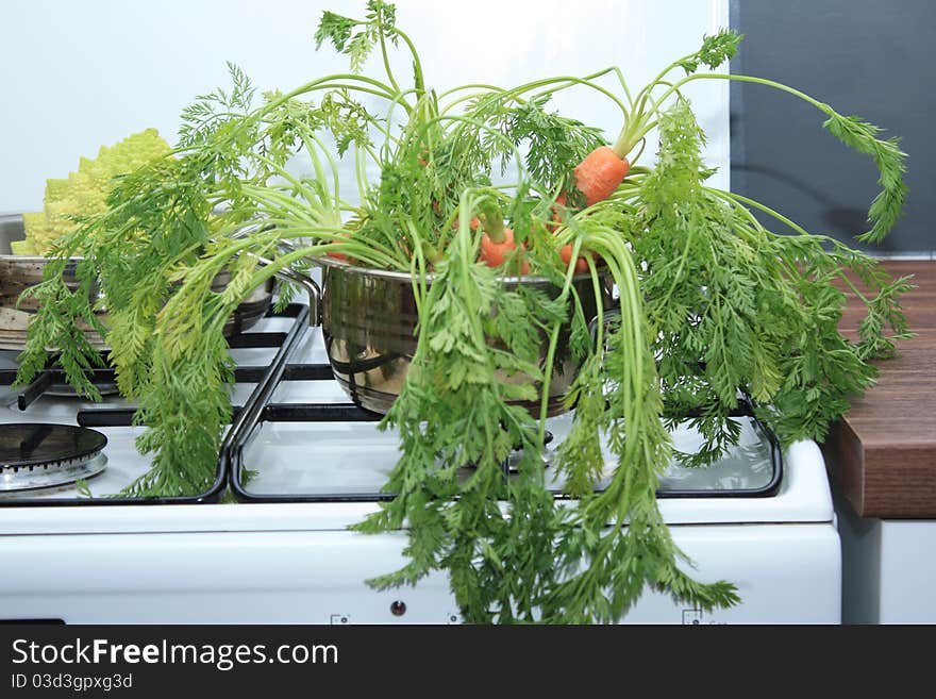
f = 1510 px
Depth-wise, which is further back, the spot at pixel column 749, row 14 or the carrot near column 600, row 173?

The spot at pixel column 749, row 14 is the farther one.

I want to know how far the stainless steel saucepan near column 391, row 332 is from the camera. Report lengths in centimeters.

Estimated at 76.3 centimeters.

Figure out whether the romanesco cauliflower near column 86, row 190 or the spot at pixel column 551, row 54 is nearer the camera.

The romanesco cauliflower near column 86, row 190 is closest.

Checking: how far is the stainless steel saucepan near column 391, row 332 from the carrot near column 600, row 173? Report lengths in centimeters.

Best guess: 14.9 centimeters.

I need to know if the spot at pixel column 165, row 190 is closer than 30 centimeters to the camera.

no

